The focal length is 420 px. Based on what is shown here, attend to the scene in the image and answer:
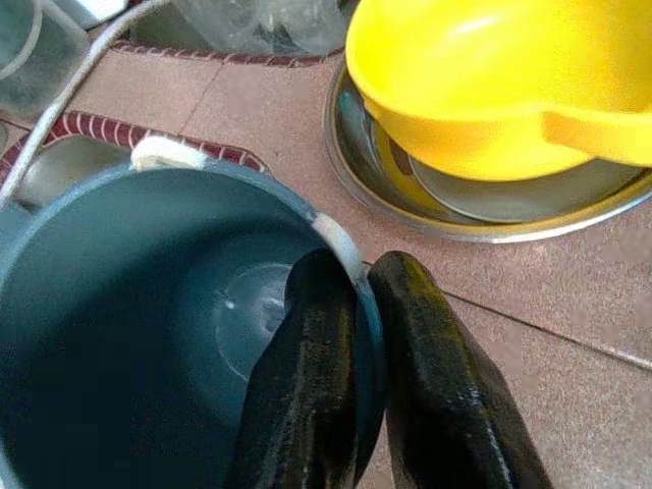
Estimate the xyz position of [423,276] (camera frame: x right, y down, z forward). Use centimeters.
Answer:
(1.6, 0.6, 6.9)

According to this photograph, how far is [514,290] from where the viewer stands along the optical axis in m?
0.153

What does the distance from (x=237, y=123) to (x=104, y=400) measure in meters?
0.201

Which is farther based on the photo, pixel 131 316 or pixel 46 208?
pixel 131 316

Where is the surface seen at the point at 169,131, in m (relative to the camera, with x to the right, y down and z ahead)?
(-0.111, -0.077, 0.284)

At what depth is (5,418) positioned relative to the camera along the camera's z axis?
0.064 meters

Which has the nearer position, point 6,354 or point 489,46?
point 6,354

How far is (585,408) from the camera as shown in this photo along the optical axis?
13.2 centimetres

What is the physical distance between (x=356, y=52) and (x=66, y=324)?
0.396 ft

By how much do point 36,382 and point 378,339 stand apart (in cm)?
6.0

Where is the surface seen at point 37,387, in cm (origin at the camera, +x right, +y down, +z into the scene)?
(-5.1, 2.5, 7.1)

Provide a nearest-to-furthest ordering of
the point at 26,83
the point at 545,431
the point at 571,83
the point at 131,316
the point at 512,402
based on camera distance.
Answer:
the point at 512,402
the point at 131,316
the point at 545,431
the point at 571,83
the point at 26,83

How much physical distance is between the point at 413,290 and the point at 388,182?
12.1 cm

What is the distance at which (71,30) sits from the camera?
0.350 metres

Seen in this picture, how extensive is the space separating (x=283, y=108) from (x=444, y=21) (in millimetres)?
102

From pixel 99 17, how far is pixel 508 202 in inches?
16.54

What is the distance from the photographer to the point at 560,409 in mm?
134

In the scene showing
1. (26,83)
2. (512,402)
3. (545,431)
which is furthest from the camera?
(26,83)

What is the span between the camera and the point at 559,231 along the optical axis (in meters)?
0.132

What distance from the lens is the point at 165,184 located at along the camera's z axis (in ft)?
0.236

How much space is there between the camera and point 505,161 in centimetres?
12.5

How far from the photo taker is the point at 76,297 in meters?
0.081

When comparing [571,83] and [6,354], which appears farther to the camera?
[571,83]
